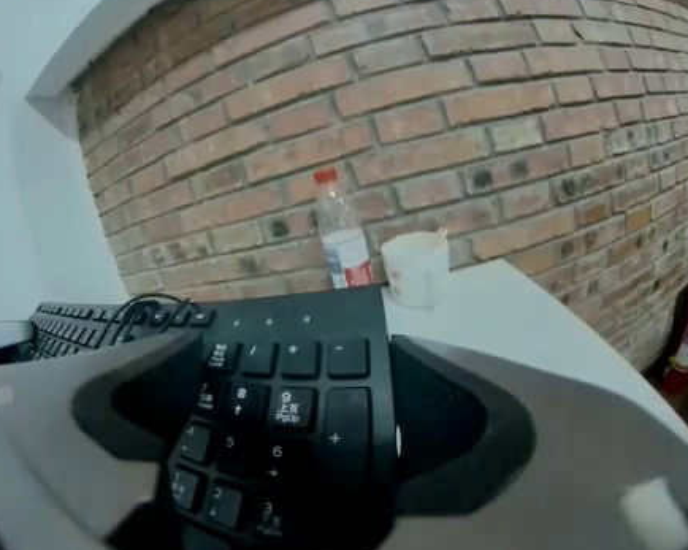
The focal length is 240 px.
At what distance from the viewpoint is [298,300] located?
0.11 m

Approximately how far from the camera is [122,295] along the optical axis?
19.40 inches

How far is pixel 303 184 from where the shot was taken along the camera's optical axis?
37.7cm

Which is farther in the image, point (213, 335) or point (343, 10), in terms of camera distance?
point (343, 10)

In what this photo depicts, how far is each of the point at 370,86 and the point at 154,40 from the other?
1.544 ft

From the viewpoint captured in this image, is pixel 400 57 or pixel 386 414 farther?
pixel 400 57

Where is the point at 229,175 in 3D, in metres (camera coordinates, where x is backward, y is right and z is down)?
(-0.372, -0.206, -0.177)

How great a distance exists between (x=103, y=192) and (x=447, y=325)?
771 millimetres

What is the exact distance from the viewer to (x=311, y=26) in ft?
0.85

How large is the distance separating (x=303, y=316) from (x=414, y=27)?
45.8cm

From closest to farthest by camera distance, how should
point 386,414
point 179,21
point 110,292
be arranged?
point 386,414 → point 179,21 → point 110,292

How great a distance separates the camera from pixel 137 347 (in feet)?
0.19

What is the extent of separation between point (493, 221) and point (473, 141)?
0.14m

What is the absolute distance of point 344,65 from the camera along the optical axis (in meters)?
0.29

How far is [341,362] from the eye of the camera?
0.302 feet

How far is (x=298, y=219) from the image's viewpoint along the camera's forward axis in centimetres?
40.2

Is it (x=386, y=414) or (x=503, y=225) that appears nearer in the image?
(x=386, y=414)

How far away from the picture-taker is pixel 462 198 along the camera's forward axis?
0.38 meters

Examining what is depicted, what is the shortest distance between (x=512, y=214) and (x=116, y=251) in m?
0.89

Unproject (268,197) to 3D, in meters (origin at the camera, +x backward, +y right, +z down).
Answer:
(-0.387, -0.130, -0.134)

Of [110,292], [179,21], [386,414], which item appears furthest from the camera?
[110,292]

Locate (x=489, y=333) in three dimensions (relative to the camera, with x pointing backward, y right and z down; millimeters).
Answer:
(-278, 172, 74)

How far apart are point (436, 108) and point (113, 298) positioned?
844 millimetres
